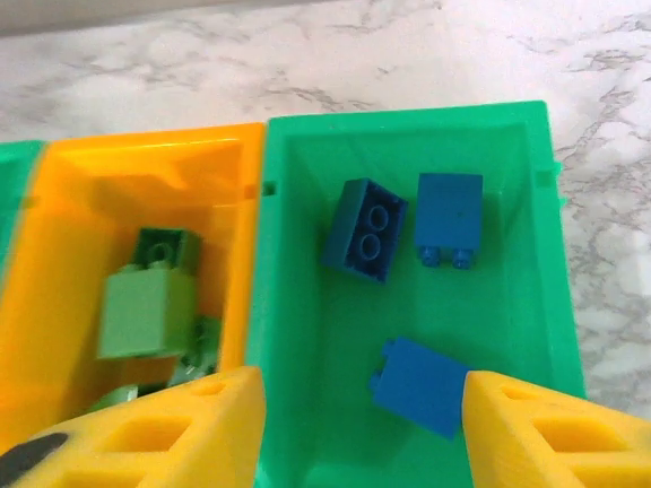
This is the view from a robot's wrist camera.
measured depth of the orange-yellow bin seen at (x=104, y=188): 9 inches
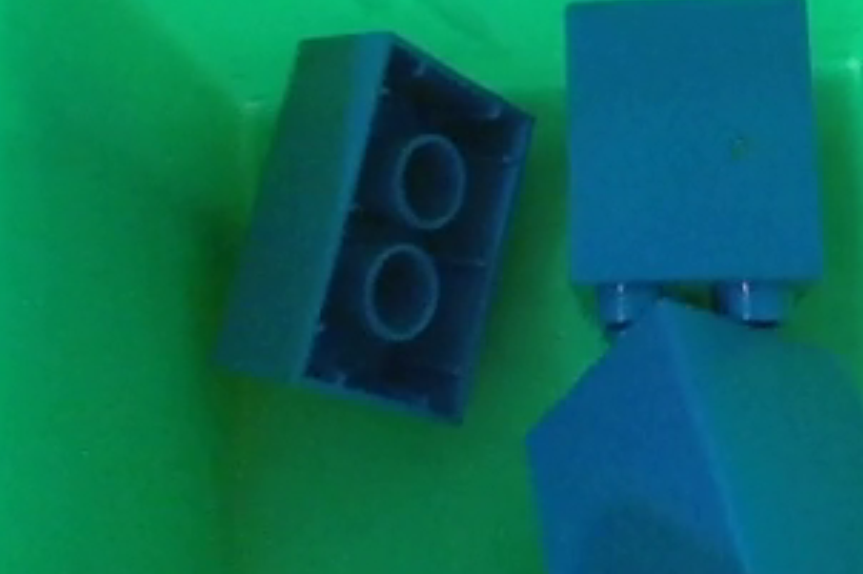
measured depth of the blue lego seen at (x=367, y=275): 6 inches
